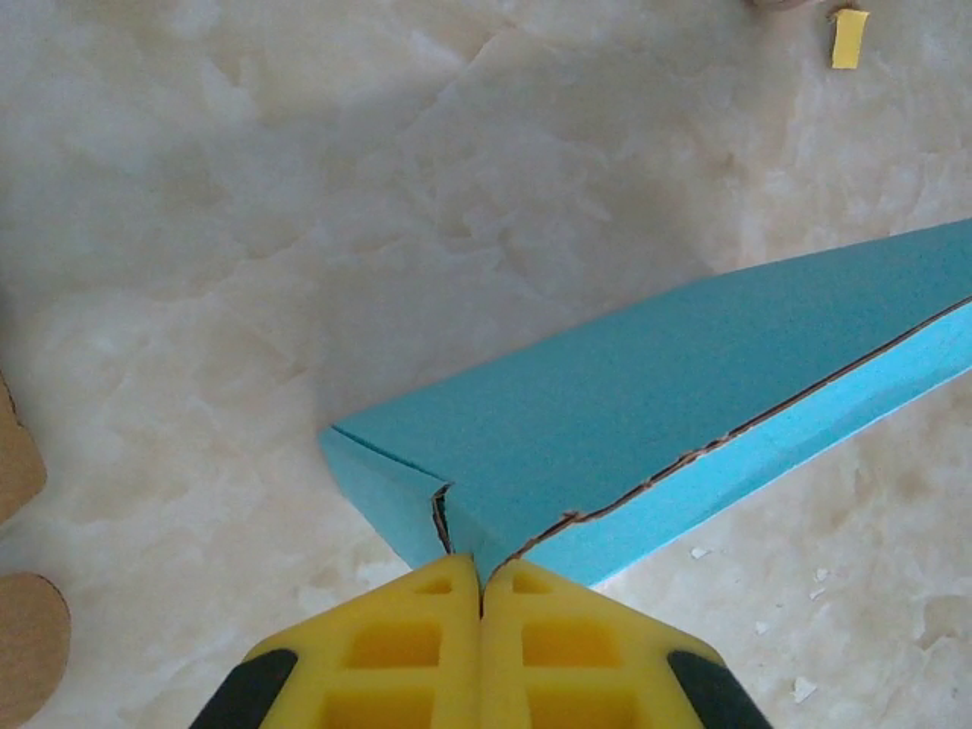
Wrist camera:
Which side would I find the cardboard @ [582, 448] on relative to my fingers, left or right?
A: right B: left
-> A
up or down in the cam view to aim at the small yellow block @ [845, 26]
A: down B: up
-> B
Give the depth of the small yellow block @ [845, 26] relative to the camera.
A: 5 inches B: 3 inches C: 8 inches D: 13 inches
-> D
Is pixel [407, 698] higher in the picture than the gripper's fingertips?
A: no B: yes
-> A
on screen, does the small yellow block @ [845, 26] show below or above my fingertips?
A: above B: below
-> A
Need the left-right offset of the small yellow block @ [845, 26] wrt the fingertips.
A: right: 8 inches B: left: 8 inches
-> A
